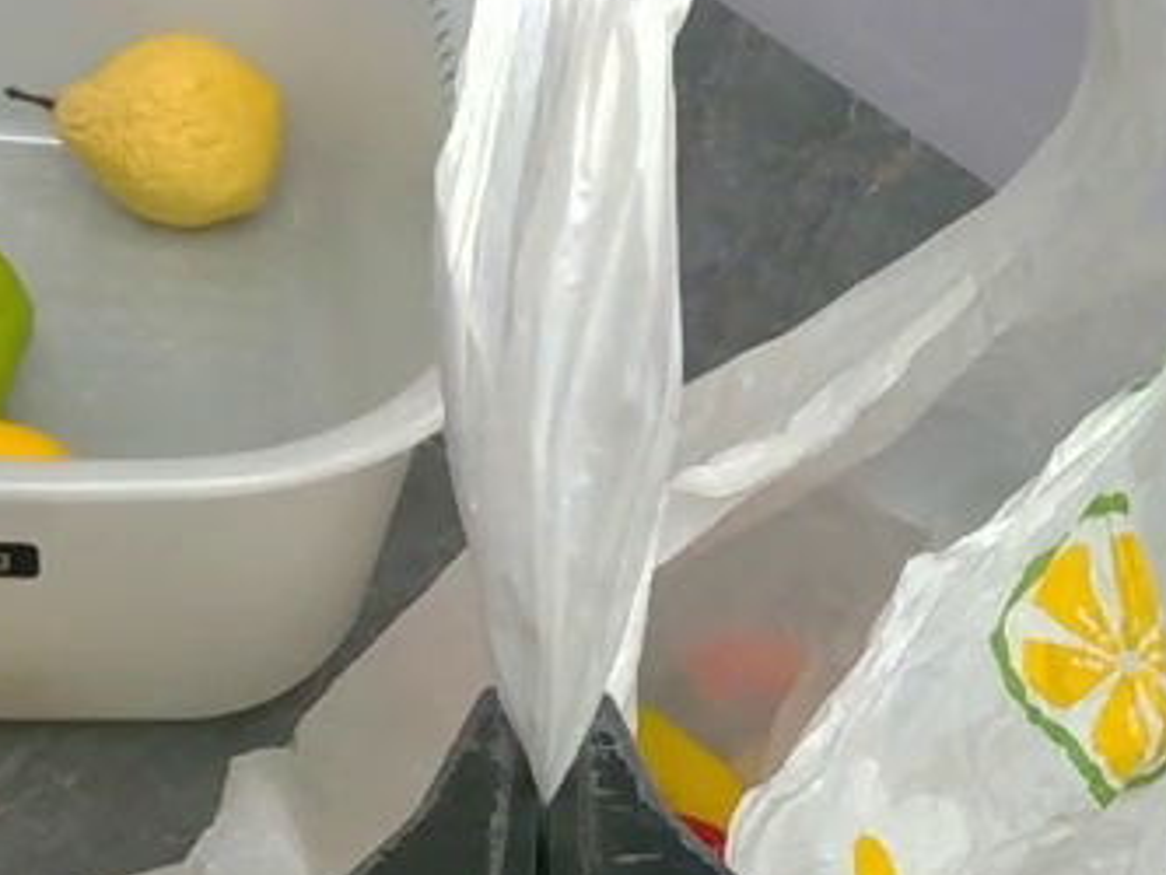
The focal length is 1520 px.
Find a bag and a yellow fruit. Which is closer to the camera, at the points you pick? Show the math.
Bag: at (933, 670), depth ≈ 27.6 cm
Yellow fruit: at (169, 113), depth ≈ 56.7 cm
Compare the depths: 27.6 < 56.7
Closer to the camera: bag
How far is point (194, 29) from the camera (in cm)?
60.5
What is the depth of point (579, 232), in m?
0.111
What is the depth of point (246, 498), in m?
0.355
